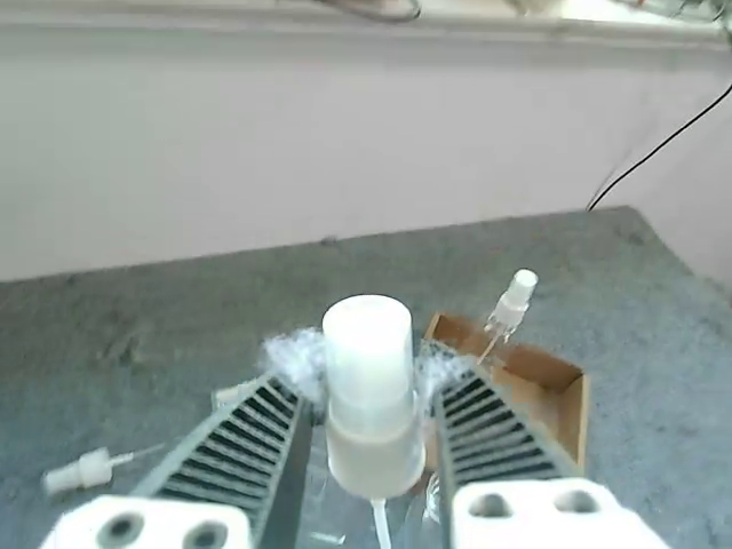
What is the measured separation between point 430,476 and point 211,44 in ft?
1.245

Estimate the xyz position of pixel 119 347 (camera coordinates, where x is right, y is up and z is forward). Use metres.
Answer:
(-0.221, -0.066, 0.466)

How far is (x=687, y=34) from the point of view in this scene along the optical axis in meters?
0.535

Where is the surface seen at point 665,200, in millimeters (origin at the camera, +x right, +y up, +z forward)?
(454, 111, 787)

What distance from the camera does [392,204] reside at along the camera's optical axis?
59.5cm

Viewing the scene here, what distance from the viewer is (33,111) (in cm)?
39.4

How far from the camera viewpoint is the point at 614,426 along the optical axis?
49.2 centimetres

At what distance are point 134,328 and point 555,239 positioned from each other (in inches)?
20.06

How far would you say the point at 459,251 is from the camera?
62.8 cm

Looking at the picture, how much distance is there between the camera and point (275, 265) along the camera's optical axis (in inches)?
22.19

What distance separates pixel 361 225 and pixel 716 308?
44.4 cm

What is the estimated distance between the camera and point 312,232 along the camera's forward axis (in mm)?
584

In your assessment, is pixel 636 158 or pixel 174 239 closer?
pixel 174 239

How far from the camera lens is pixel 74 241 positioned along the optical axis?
48.6 cm

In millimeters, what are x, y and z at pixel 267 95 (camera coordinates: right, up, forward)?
(-86, 155, 450)

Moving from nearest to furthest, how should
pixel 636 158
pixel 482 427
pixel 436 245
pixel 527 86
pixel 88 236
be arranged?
pixel 482 427
pixel 88 236
pixel 527 86
pixel 436 245
pixel 636 158

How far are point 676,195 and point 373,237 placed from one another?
1.626 ft

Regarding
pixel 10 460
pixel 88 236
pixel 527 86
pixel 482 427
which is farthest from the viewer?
pixel 527 86

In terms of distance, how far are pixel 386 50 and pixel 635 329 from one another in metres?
0.407

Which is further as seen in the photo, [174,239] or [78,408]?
[174,239]

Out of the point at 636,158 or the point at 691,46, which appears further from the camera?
the point at 636,158

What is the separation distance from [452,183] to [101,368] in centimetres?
41.1

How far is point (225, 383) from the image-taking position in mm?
458
